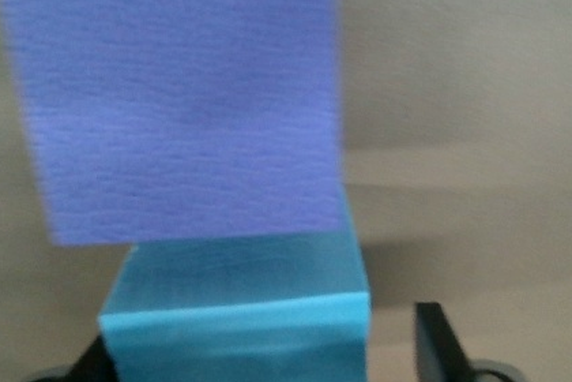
distance left right from fingers to the blue block at 236,339? Use centimeters. Reply in plain English.

Close to 0.7 cm left.

What's the distance to the blue block at 236,339 from the camera position? Use centimeters. Reply in plain English.

The camera is 11.5 cm from the blue block at 236,339.

